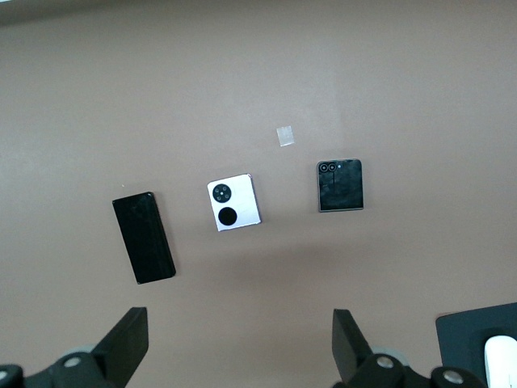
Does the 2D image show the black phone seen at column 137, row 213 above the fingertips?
Yes.
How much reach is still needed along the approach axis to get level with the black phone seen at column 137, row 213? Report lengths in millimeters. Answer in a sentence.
Looking down the gripper's axis, the fingertips are behind the black phone seen at column 137, row 213 by 382 millimeters.
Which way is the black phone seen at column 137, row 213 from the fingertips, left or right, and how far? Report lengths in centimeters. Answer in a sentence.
I need to move sideways to line up with the black phone seen at column 137, row 213, and the move is 20.6 centimeters to the left.
